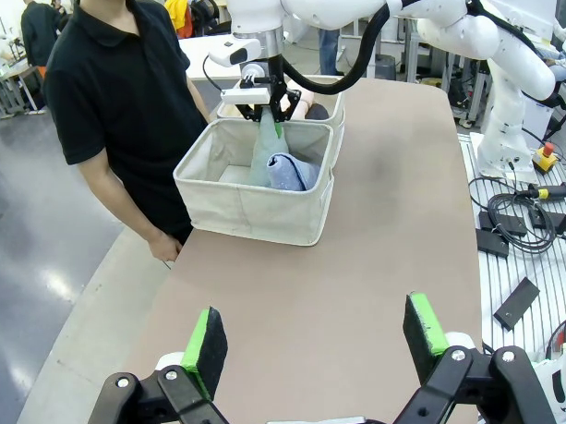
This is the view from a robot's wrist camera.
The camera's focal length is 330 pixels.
Comparing the spot at pixel 148,227 with the spot at pixel 339,383, the object at greater depth is the spot at pixel 148,227.
The range from the camera to the spot at pixel 284,212 is 58.8 centimetres.
From the viewpoint of this photo, the spot at pixel 21,185 is 245.6 centimetres away.
The spot at pixel 266,39 appears at a camera distance of 49.0 centimetres.
In this image, the depth of the spot at pixel 165,284 is roughly 61.1 centimetres.
The distance separating the spot at pixel 266,39 and the spot at pixel 286,177 is roughly 23.4 centimetres.
